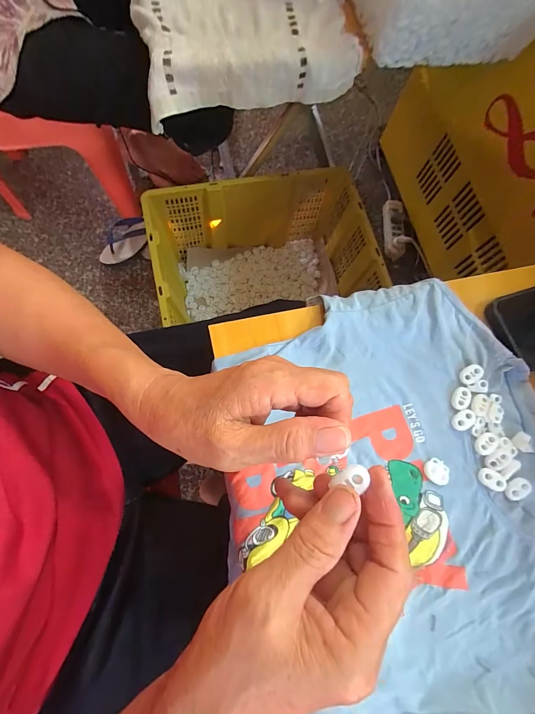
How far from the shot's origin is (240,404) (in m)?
0.17

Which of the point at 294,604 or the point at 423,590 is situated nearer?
the point at 294,604

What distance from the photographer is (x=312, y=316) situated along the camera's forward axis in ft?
1.05

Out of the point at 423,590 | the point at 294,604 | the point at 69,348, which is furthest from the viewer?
the point at 423,590

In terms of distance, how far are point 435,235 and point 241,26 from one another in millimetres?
671

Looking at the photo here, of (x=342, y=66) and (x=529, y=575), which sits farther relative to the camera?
(x=342, y=66)

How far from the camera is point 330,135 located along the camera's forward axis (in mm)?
1045

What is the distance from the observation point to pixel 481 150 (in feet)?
2.30

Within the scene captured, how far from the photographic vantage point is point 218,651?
13.6 centimetres

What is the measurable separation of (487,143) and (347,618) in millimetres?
909

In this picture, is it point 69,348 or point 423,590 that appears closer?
point 69,348

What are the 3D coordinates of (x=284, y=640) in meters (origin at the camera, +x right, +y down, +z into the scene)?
(0.007, 0.120, 0.133)

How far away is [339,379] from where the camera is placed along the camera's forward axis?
0.17 metres

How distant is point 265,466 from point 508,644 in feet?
0.78

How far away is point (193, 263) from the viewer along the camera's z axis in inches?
35.79

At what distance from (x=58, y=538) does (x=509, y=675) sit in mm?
377

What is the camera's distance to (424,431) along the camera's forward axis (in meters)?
0.29

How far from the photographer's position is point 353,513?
0.511 ft

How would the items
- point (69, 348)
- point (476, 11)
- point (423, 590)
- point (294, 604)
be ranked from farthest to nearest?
point (476, 11)
point (423, 590)
point (69, 348)
point (294, 604)

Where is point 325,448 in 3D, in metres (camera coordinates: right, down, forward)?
(0.030, 0.048, 0.165)

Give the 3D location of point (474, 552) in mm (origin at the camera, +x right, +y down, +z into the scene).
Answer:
(176, 166, 267)

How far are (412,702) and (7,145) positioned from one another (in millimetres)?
1011

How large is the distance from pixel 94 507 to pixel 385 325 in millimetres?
336
